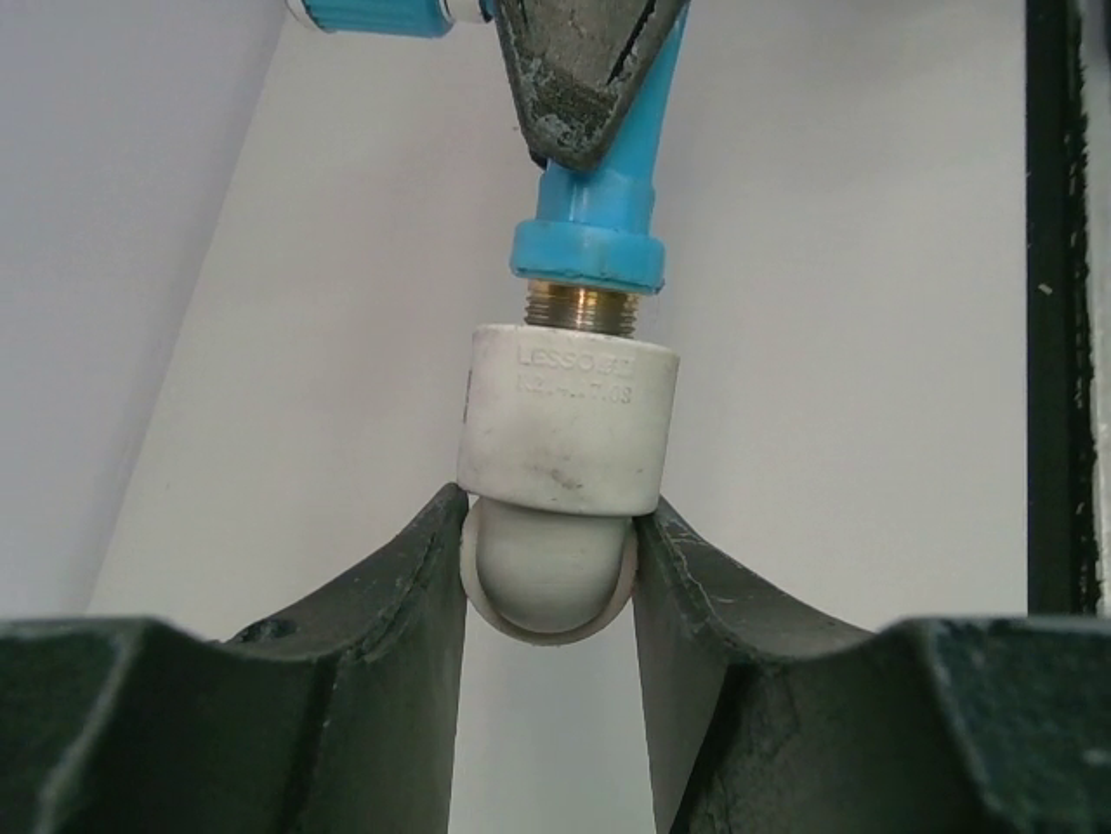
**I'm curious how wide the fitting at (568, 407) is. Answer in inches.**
Somewhere near 1.4 inches.

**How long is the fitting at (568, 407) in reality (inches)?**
2.2 inches, roughly.

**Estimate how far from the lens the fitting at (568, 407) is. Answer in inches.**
The camera is 4.3 inches from the fitting at (568, 407).

